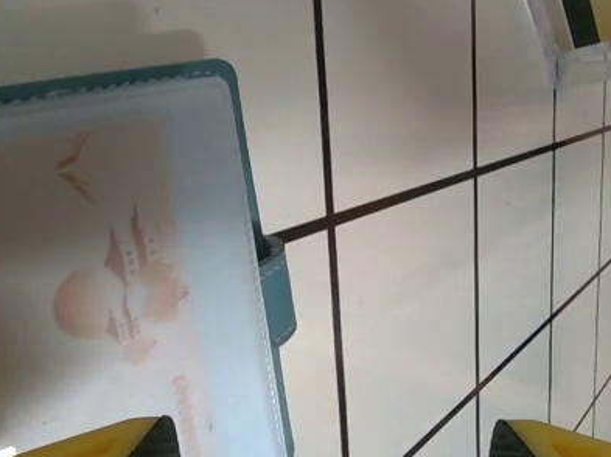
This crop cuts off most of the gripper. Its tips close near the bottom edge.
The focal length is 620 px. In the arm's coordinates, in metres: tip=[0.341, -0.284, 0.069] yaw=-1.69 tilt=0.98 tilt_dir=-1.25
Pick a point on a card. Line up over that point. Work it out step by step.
Card: pixel (34, 297)
Spot straight below the gripper: (149, 385)
Gap right in the picture ~ -0.022 m
Gap up in the picture ~ 0.022 m
Picture right, in the arm's axes = (cos(yaw), sin(yaw)) = (cos(-1.69), sin(-1.69)) = (-0.119, -0.993)
Picture up, in the arm's axes = (-sin(yaw), cos(yaw)) = (0.993, -0.119)
Move = gap right * picture right + gap up * picture up = -0.022 * (-0.119, -0.993) + 0.022 * (0.993, -0.119) = (0.024, 0.019) m
Goal = tip + move = (0.341, -0.284) + (0.024, 0.019) = (0.365, -0.265) m
Distance to move = sqrt(0.024**2 + 0.019**2) = 0.031 m
Already lined up (within 0.02 m)? 0.031 >= 0.02, so no
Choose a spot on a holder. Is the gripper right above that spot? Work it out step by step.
Holder: pixel (269, 297)
Spot straight below the gripper: (149, 385)
Gap right in the picture ~ 0.032 m
Gap up in the picture ~ 0.013 m
Picture right, in the arm's axes = (cos(yaw), sin(yaw)) = (cos(-1.69), sin(-1.69)) = (-0.119, -0.993)
Picture up, in the arm's axes = (-sin(yaw), cos(yaw)) = (0.993, -0.119)
Move = gap right * picture right + gap up * picture up = 0.032 * (-0.119, -0.993) + 0.013 * (0.993, -0.119) = (0.009, -0.033) m
Goal = tip + move = (0.341, -0.284) + (0.009, -0.033) = (0.350, -0.317) m
Distance to move = sqrt(0.009**2 + (-0.033)**2) = 0.034 m
Lined up (within 0.02 m)? 0.034 >= 0.02, so no
